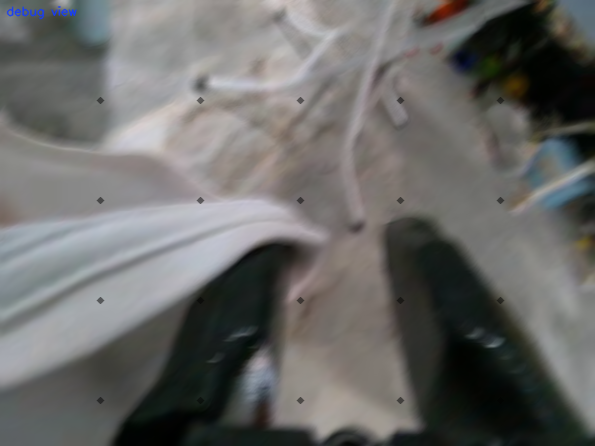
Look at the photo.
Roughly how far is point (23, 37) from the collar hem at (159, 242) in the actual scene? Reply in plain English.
I'd say 103.4 centimeters.
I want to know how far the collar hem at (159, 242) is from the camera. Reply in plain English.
I'd estimate 7.1 centimeters.
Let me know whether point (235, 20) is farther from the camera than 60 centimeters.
yes
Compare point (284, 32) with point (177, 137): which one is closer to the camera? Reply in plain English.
Point (177, 137).
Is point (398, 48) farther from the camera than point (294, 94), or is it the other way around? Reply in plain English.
Point (294, 94) is the more distant one.
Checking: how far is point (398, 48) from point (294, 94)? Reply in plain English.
It's about 39.9 centimeters.
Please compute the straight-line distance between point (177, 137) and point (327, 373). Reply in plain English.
Estimated: 65.2 centimeters.
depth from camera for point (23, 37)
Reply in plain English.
Point (23, 37) sits about 82.7 centimeters away.
